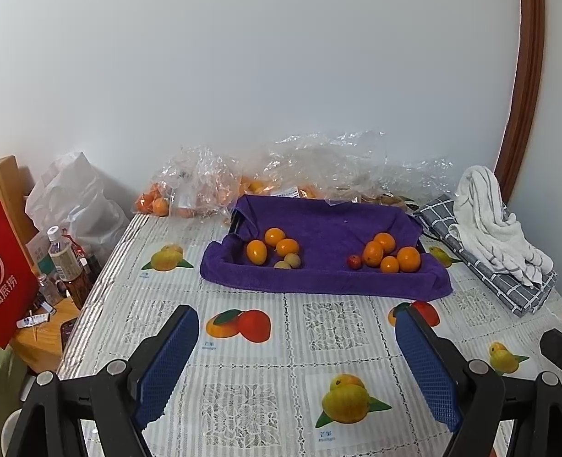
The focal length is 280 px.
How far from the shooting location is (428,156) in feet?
2.080

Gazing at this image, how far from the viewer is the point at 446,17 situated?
43.8 cm

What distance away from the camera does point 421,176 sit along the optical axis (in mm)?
521

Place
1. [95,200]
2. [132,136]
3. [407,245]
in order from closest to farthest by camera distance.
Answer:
[407,245] < [95,200] < [132,136]

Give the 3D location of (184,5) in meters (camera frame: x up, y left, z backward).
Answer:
(0.474, 0.213, -0.435)

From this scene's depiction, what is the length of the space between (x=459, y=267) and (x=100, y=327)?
1.976 feet

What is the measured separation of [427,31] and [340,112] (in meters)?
0.303

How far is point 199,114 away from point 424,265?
54.4 centimetres

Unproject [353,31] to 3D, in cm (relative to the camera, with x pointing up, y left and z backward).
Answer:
(42.0, -14.7, -48.0)

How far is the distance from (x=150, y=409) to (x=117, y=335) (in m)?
0.316

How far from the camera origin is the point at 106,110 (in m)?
0.546

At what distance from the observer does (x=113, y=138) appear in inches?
23.01

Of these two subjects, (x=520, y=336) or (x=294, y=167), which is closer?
(x=520, y=336)

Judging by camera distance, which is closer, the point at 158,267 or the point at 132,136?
the point at 158,267

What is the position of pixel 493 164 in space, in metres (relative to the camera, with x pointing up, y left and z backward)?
(0.193, -0.624, -0.644)

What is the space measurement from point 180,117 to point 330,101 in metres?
0.336

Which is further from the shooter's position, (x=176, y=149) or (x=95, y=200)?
(x=176, y=149)

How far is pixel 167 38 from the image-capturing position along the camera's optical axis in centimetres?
47.3

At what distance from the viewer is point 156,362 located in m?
0.076

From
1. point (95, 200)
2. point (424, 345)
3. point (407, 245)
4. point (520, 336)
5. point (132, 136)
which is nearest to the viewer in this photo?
point (424, 345)

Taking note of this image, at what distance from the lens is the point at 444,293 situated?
1.282ft

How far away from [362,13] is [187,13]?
1.221 ft

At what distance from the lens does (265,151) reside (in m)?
0.598
